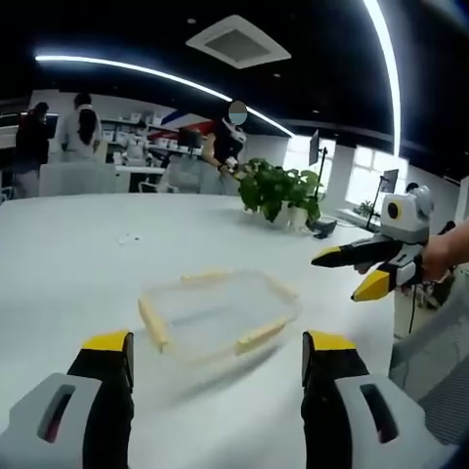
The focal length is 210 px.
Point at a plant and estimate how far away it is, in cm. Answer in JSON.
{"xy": [269, 186], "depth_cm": 76.2}
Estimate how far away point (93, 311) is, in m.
0.23
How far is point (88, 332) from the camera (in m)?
0.19
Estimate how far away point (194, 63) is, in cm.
276.3
